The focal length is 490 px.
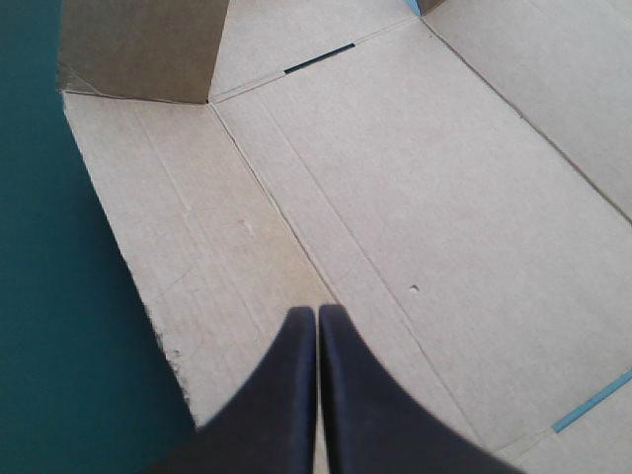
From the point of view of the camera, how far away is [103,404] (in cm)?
23.7

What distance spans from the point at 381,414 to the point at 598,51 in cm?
36.7

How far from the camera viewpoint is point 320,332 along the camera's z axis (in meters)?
0.101

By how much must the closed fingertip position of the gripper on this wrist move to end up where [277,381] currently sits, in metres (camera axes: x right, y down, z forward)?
(-0.007, -0.003, -0.037)

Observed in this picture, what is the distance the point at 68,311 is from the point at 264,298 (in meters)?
0.109

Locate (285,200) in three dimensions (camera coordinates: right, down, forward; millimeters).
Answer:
(-16, -7, 294)

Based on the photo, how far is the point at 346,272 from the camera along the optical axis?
0.271m

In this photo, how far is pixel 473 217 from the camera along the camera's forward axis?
0.950 feet

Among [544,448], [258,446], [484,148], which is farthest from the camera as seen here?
[484,148]

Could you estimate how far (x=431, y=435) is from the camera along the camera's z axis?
66mm

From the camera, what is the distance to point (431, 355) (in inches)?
9.72

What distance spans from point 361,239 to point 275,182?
6.5 centimetres

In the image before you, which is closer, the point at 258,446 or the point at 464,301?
the point at 258,446

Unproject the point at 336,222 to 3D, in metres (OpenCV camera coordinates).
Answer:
(0.014, 0.006, 0.287)

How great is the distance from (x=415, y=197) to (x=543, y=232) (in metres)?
0.075

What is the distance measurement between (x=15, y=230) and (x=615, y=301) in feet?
1.102

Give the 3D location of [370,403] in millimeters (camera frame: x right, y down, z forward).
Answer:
(9, 29, 76)

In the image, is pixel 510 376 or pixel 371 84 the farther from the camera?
pixel 371 84

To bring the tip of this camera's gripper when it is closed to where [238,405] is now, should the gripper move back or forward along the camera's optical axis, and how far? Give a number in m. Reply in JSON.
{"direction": "back", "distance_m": 0.044}

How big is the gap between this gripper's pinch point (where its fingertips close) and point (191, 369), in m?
0.097

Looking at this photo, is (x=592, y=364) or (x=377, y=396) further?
(x=592, y=364)

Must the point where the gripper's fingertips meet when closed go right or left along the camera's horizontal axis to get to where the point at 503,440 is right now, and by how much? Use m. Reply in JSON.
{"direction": "right", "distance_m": 0.086}

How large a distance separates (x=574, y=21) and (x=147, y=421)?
0.395 metres

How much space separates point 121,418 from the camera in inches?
9.20

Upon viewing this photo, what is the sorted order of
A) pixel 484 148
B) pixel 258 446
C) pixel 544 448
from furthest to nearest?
pixel 484 148
pixel 544 448
pixel 258 446

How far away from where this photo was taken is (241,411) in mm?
74

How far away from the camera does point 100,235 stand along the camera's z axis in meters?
0.285
